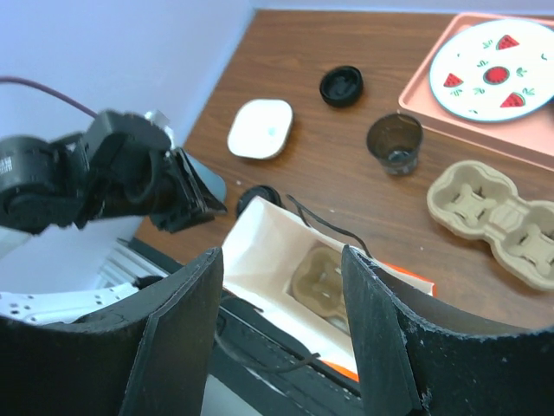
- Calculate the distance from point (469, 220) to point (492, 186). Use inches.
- 2.4 inches
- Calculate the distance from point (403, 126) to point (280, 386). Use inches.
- 19.1 inches
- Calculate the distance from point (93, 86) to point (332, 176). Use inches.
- 20.7 inches
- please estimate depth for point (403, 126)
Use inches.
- 22.3 inches
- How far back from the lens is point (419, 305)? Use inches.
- 3.3 inches
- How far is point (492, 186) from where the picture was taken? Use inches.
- 19.7 inches
